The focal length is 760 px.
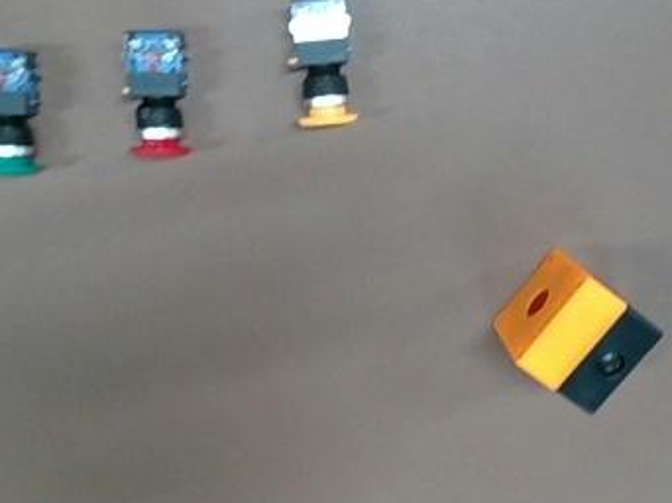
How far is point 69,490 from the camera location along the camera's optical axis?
0.581 metres

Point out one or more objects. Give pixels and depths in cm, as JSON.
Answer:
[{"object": "yellow button", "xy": [323, 55], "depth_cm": 47.5}, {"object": "orange box", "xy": [574, 329], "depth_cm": 47.3}]

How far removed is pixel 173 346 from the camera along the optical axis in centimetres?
55.2

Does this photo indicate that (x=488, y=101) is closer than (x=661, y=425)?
Yes

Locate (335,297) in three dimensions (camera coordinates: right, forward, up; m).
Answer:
(-0.001, 0.544, -0.033)

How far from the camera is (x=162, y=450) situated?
0.574 m

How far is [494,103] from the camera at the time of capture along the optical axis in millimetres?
511

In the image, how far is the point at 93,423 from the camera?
567 millimetres

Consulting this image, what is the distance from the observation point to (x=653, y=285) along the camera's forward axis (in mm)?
545

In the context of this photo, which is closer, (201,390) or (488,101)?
(488,101)

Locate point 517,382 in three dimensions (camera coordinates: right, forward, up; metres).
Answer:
(0.136, 0.563, -0.098)

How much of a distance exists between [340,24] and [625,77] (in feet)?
0.638

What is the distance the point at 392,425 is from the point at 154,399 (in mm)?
179

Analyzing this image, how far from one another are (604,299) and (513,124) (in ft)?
0.434

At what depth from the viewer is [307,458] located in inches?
22.74

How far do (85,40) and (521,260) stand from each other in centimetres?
32.9

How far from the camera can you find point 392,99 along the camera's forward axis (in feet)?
1.671

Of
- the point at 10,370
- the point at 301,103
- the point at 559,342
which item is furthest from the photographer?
the point at 10,370
